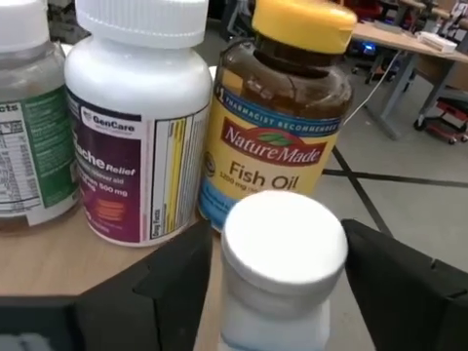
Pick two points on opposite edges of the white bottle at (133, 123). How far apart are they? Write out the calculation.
True size: about 6.2 cm
Opposite edges: (72, 123), (207, 123)
Apparent size = 207 - 72 = 135 px
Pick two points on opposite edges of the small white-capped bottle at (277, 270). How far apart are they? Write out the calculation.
True size: about 3.3 cm
Opposite edges: (224, 270), (342, 272)
Apparent size = sqrt((342 - 224)^2 + (272 - 270)^2) = 118 px
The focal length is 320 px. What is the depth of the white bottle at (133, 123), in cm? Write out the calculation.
Depth = focal length * true size / apparent size = 320 * 6.2 / 135 = 14.7 cm
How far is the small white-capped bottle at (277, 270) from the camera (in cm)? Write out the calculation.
Depth = focal length * true size / apparent size = 320 * 3.3 / 118 = 8.9 cm
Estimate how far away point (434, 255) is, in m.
1.731
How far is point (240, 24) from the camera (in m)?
2.999
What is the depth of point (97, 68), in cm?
12.8
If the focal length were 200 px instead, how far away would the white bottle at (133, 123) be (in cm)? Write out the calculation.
Depth = focal length * true size / apparent size = 200 * 6.2 / 135 = 9.2 cm
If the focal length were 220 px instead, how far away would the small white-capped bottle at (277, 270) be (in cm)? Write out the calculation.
Depth = focal length * true size / apparent size = 220 * 3.3 / 118 = 6.2 cm
